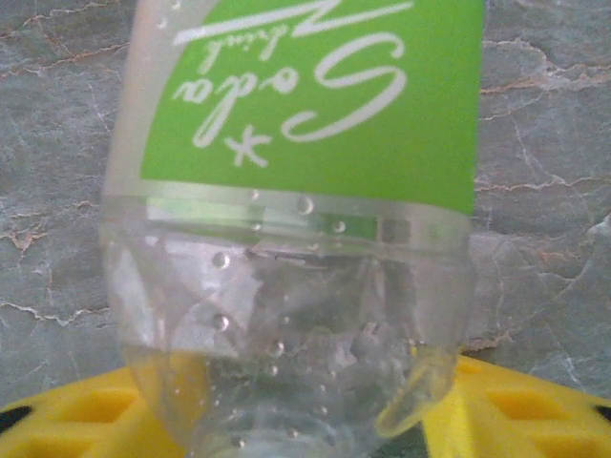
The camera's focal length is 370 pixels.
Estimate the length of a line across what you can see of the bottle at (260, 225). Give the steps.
Physical size ≈ 10.0 cm
Opposite edges: (103, 220), (468, 233)
Apparent size = √((468 - 103)² + (233 - 220)²) = 365 px
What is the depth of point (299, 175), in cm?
8.9
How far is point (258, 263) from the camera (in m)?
0.076
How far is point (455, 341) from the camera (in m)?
0.091
